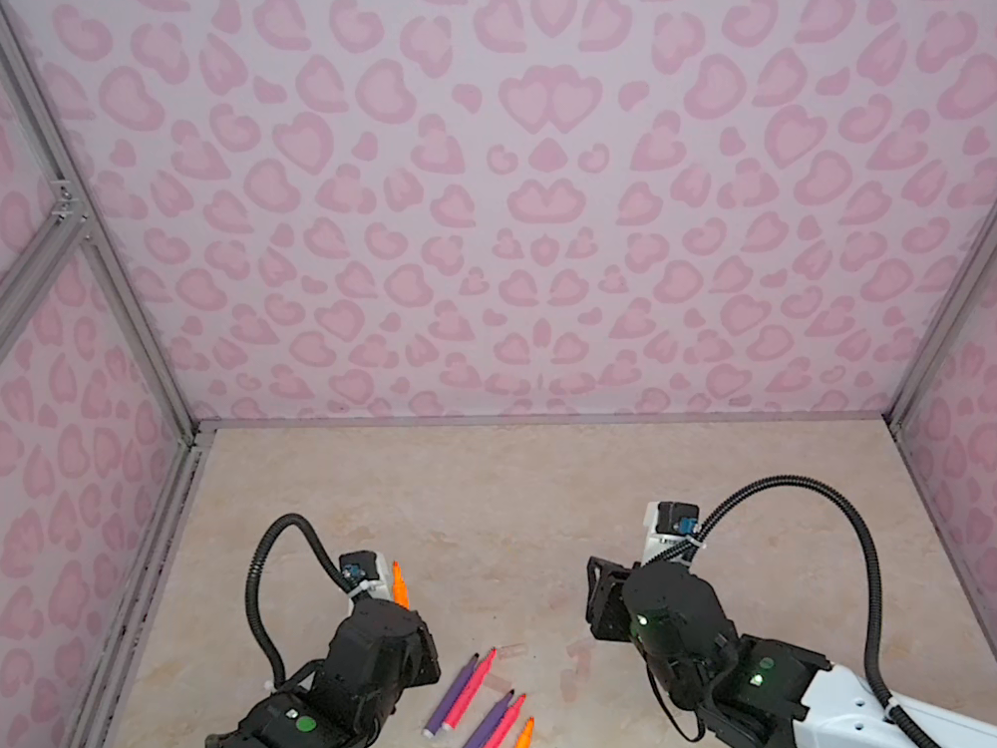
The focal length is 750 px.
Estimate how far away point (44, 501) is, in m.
0.92
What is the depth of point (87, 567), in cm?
101.3
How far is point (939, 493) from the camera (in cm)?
117.4
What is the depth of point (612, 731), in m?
0.90
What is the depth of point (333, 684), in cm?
61.9
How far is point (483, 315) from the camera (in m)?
1.12
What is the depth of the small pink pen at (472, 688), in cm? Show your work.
Actual size: about 11.6 cm
Edges: (446, 727), (498, 650)
Apparent size = sqrt((498 - 446)^2 + (727 - 650)^2) = 93 px
Distance from the camera = focal length * actual size / apparent size = 750 * 11.6 / 93 = 93.5 cm
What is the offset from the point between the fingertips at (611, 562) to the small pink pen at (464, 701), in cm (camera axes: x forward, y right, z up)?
11.6, -16.5, -18.3
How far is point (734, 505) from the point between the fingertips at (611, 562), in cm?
17.7
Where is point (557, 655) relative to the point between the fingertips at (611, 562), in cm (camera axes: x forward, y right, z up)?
16.1, -4.6, -13.6
